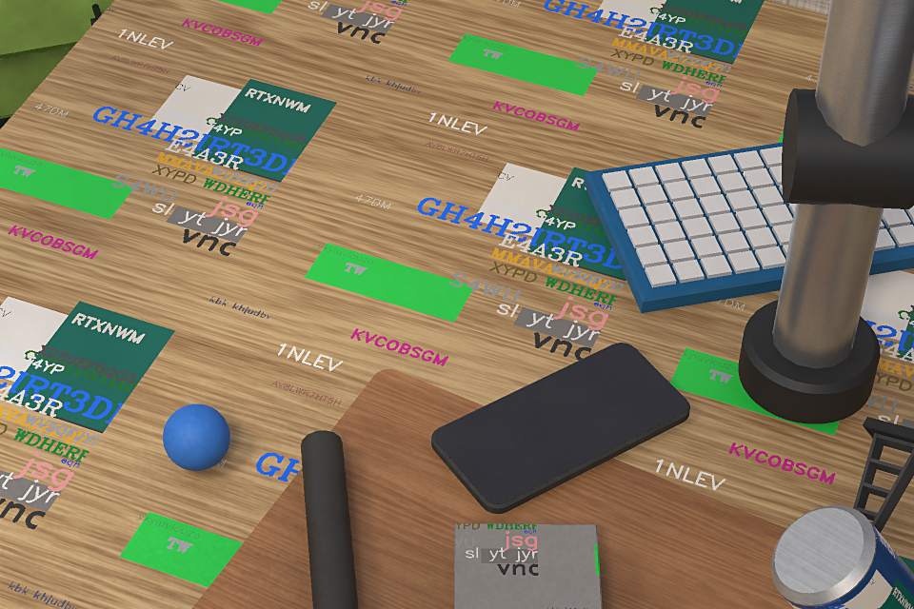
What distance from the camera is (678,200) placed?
1.354 m

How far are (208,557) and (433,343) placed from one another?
21.5cm

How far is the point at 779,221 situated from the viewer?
1338 mm

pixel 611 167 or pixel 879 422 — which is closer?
pixel 879 422

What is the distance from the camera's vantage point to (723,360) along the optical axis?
49.98 inches

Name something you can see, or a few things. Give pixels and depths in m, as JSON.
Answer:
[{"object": "ball", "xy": [196, 437], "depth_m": 1.169}]

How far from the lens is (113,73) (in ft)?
4.804

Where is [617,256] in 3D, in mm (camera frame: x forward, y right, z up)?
(1330, 106, 32)

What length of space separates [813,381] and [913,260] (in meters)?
0.162

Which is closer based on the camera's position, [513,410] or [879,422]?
[879,422]

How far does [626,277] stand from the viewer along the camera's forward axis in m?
1.315

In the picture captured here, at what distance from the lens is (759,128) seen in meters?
1.433

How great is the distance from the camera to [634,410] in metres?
1.226

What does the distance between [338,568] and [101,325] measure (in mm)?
267

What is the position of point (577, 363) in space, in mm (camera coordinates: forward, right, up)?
(1253, 75, -37)

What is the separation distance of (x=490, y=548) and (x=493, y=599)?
35mm

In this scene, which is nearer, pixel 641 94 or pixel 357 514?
pixel 357 514

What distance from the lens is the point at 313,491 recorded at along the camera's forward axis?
1.156 m
